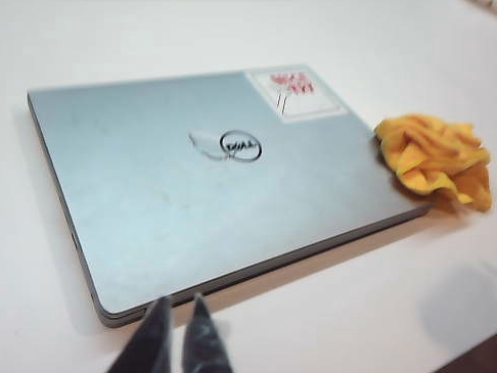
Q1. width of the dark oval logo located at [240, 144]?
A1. I'd estimate 0.039 metres.

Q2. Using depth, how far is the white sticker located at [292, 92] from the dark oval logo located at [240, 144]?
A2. They're about 0.122 metres apart.

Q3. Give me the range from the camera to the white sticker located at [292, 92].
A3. The camera is 0.515 metres from the white sticker located at [292, 92].

